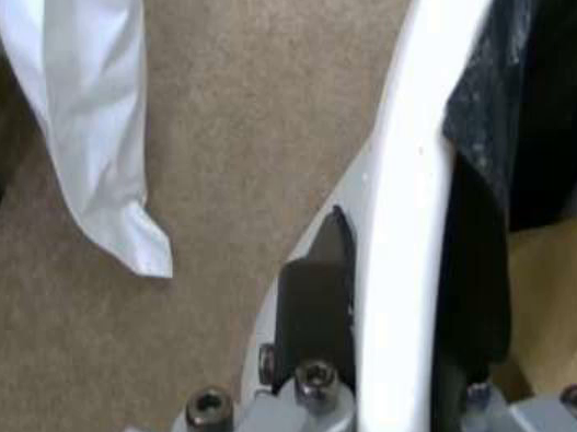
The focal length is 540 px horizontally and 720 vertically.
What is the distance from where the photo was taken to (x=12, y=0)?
0.947ft

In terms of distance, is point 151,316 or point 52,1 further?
point 151,316

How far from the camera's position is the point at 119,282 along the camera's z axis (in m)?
0.411

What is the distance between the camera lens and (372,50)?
538 mm

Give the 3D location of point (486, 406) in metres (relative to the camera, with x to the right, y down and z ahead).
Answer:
(0.038, 0.027, 0.100)

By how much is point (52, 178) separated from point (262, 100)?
0.603 feet

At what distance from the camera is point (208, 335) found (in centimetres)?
40.8

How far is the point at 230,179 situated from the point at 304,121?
8.3 centimetres

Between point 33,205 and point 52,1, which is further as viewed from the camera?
point 33,205

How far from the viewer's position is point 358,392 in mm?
93

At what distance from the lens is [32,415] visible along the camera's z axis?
36.9 centimetres

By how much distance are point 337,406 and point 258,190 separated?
14.51 inches

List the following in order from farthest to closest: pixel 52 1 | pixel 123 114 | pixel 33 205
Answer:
pixel 33 205
pixel 123 114
pixel 52 1

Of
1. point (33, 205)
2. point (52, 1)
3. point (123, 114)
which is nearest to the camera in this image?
point (52, 1)

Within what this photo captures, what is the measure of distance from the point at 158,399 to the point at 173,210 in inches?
4.56

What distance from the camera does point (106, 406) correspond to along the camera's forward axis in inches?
14.90

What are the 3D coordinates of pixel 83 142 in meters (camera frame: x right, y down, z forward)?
(-0.131, -0.035, 0.350)

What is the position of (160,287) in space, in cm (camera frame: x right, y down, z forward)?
(-9.8, 4.2, 41.5)

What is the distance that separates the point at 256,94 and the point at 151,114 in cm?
9.4

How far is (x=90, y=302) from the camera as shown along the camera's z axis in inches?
15.85

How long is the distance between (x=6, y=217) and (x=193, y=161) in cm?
14.6

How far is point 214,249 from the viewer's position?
1.421 feet
